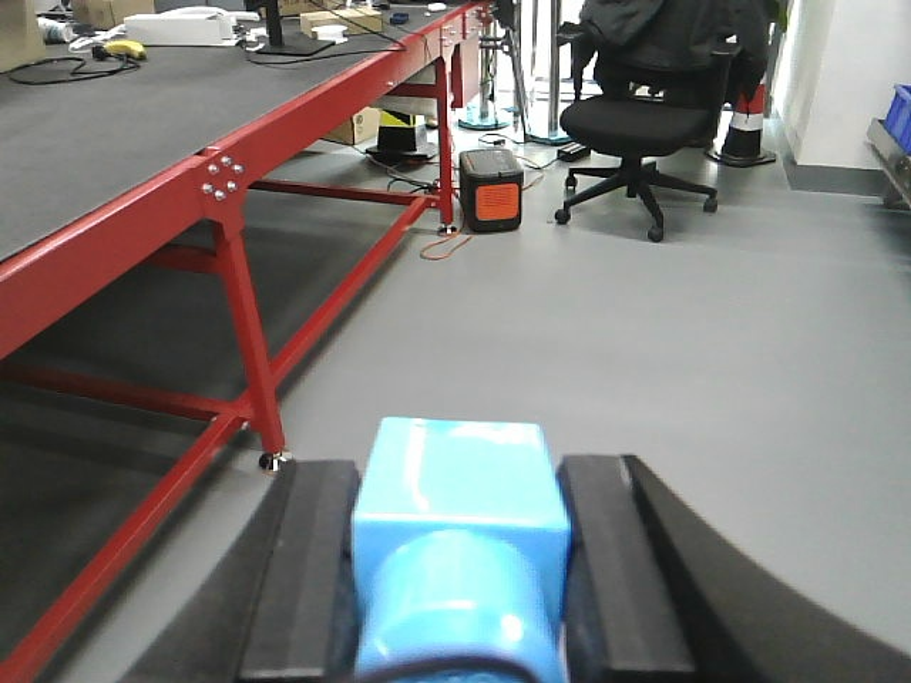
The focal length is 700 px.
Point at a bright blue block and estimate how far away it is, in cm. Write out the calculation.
Pixel: (460, 525)
Opposite edges: (353, 545), (565, 554)
Apparent size = √((565 - 353)² + (554 - 545)²) = 212 px
Real size ≈ 2.8 cm
Distance = focal length × real size / apparent size = 700 × 2.8 / 212 = 9.2 cm
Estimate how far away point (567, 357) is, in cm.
205.1
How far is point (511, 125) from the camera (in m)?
3.913
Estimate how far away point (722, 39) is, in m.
2.651
